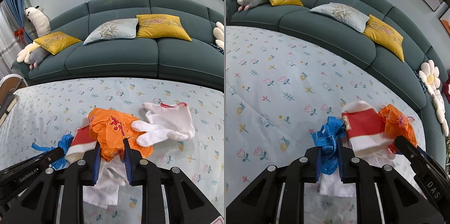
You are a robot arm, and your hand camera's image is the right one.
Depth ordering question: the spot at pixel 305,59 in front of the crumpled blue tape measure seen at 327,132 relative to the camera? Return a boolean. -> false
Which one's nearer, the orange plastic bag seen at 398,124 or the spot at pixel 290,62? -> the orange plastic bag seen at 398,124
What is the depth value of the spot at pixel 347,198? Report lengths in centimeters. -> 14cm
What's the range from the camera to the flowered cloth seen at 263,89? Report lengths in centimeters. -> 15cm
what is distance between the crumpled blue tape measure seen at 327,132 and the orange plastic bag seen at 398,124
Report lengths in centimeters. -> 9cm
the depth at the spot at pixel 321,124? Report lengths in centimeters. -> 17cm
